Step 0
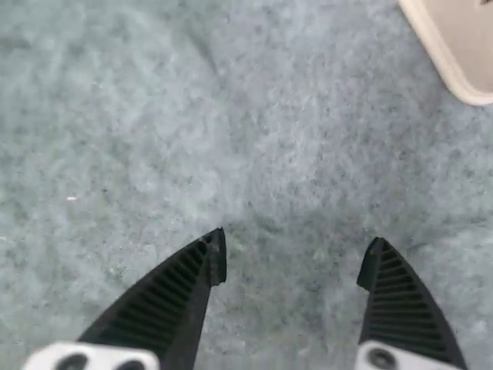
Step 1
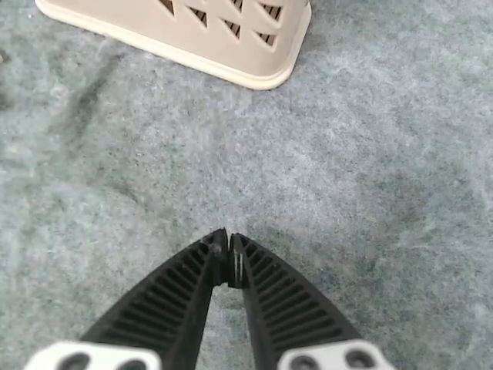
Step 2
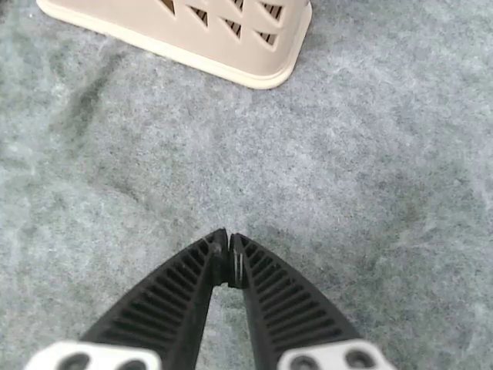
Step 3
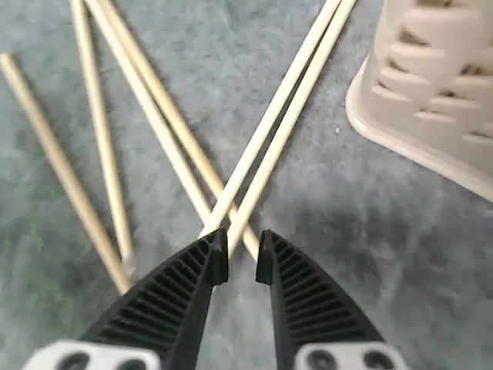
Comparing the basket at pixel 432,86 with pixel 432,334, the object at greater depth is pixel 432,334.
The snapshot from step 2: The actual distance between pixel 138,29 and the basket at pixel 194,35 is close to 3.2 cm.
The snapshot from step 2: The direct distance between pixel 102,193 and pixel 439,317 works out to 16.1 cm.
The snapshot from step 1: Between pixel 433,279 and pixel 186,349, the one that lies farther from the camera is pixel 433,279.
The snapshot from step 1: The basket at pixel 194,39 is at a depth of 16.8 cm.
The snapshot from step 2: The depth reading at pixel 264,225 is 16.2 cm.
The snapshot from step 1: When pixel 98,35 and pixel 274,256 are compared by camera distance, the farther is pixel 98,35.
